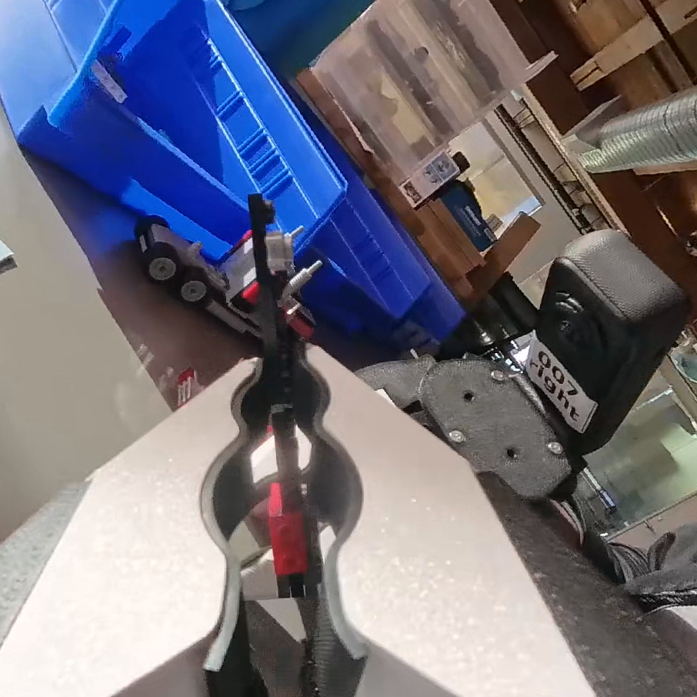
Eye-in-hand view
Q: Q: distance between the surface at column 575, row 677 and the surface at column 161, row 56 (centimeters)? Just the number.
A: 60.6
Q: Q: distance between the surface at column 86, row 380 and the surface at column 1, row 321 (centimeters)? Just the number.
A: 3.7
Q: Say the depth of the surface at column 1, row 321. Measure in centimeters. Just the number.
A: 21.0
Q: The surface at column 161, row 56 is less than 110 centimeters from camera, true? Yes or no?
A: Yes
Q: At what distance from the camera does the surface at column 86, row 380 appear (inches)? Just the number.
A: 9.1
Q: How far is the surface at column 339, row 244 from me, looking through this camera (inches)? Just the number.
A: 28.4
